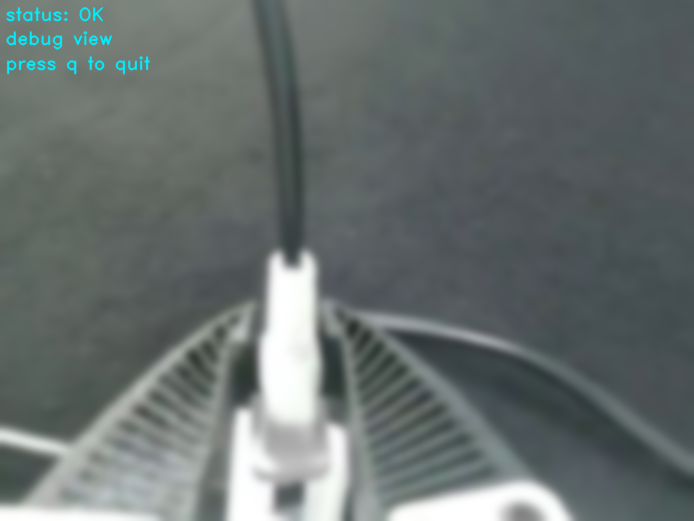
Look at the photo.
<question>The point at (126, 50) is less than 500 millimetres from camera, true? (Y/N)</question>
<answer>Y</answer>
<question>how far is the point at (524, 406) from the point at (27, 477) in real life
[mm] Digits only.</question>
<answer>126</answer>
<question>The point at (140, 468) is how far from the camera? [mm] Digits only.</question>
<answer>87</answer>
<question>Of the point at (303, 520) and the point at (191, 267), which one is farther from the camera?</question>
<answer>point at (191, 267)</answer>
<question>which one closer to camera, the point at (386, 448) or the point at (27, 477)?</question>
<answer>point at (386, 448)</answer>
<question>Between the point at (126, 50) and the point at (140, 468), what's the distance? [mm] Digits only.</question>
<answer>240</answer>
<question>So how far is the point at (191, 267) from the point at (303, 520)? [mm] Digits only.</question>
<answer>87</answer>
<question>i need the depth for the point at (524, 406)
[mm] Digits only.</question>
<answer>158</answer>
